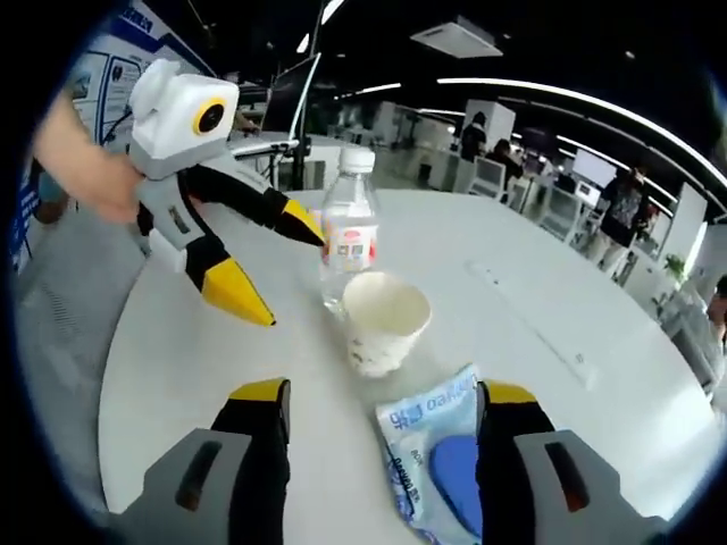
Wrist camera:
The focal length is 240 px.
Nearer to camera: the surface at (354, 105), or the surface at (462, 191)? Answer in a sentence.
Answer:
That's the surface at (462, 191).
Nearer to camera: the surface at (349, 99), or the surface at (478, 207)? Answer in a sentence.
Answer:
That's the surface at (478, 207).
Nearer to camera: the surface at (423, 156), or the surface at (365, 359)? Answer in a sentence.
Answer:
That's the surface at (365, 359).
